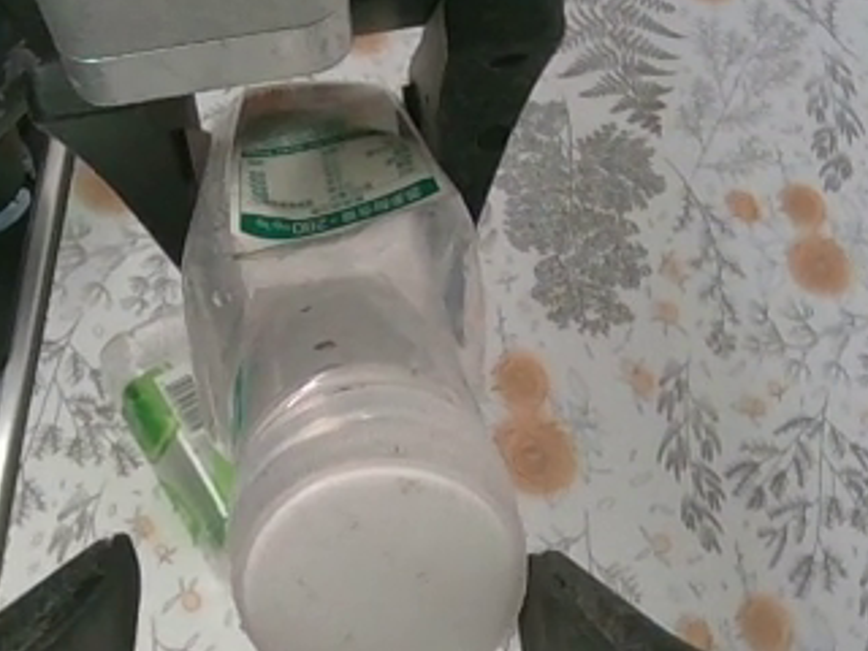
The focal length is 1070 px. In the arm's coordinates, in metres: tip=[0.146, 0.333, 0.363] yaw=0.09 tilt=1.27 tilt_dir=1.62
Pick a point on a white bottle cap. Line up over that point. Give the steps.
White bottle cap: pixel (378, 541)
Going straight down, the gripper lands at: (326, 572)
Error right in the image ≈ 0.004 m
Error up in the image ≈ 0.001 m
Image right, in the arm's axes = (cos(yaw), sin(yaw)) = (cos(0.09), sin(0.09)) = (0.996, 0.090)
Image up, in the arm's axes = (-sin(yaw), cos(yaw)) = (-0.090, 0.996)
Move = error right · image right + error up · image up = 0.004 · (0.996, 0.090) + 0.001 · (-0.090, 0.996) = (0.004, 0.001) m
Target = tip + move = (0.146, 0.333) + (0.004, 0.001) = (0.150, 0.334) m
Distance to move = √(0.004² + 0.001²) = 0.004 m
Lined up to begin with (within 0.02 m)? 0.004 < 0.02, so yes
